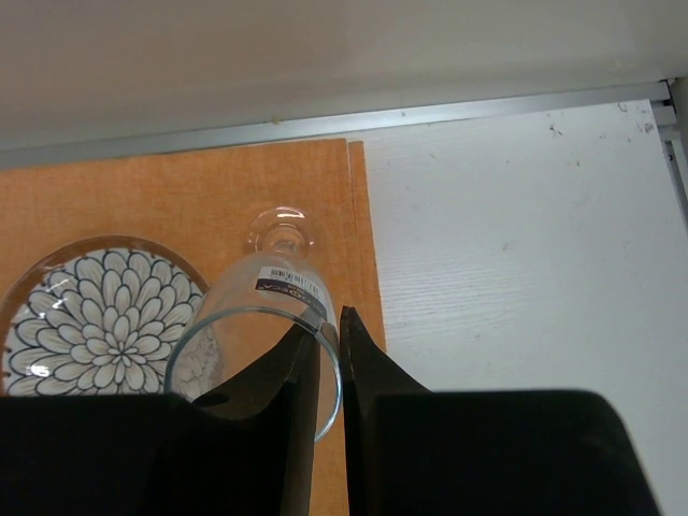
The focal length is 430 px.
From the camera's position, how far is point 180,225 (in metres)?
0.40

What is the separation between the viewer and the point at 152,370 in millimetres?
376

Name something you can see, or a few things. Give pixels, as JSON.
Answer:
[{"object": "wine glass", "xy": [282, 285]}]

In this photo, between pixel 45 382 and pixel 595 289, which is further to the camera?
pixel 595 289

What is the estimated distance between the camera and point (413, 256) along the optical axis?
416mm

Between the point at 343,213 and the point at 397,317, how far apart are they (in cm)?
11.1

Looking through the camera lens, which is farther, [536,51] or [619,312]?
[619,312]

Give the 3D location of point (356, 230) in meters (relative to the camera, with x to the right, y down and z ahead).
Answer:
(0.010, -0.029, 0.398)

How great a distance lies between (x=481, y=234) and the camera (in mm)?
422

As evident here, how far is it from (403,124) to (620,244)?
0.826ft

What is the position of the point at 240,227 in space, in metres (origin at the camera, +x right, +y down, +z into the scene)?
(-0.100, -0.032, 0.403)

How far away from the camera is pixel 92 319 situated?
0.38 m

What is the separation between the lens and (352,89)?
0.40 metres

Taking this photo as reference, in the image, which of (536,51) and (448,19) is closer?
(448,19)

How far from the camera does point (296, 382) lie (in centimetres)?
8.5

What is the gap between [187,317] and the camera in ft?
1.25

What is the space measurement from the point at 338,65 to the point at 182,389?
1.022ft

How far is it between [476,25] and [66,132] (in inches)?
15.17
